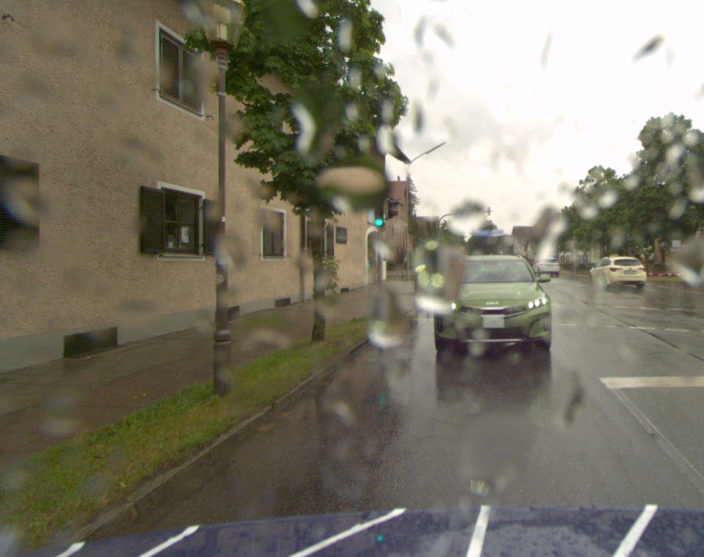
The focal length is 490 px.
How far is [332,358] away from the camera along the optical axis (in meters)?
7.75

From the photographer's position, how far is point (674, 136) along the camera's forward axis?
3241cm

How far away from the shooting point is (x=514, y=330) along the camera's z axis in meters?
6.67

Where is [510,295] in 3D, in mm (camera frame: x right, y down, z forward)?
(2395, 269, 6947)

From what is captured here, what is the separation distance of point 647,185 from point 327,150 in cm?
3708

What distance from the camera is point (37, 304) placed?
798 cm

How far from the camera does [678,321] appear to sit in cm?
1011

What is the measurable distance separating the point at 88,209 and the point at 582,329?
8999mm

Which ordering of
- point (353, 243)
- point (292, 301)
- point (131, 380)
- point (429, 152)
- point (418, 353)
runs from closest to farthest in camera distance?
point (131, 380), point (418, 353), point (292, 301), point (353, 243), point (429, 152)

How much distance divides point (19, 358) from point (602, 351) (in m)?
8.19

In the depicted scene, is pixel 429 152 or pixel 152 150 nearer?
pixel 152 150

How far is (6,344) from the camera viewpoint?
7.59 m

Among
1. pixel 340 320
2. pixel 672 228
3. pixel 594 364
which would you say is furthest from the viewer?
pixel 672 228

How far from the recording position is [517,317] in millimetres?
6730

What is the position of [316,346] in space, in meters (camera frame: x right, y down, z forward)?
(-0.42, 1.05, 8.08)

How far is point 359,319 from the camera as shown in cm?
1254

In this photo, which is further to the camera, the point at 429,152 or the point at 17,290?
the point at 429,152

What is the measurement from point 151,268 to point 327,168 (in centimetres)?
440

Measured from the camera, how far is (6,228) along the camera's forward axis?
24.5 feet

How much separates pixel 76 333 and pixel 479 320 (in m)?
5.89

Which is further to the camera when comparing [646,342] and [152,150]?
[152,150]

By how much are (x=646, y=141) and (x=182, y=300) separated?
122ft

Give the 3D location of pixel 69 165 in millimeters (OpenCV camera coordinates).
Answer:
(-3800, -1637, 8370)
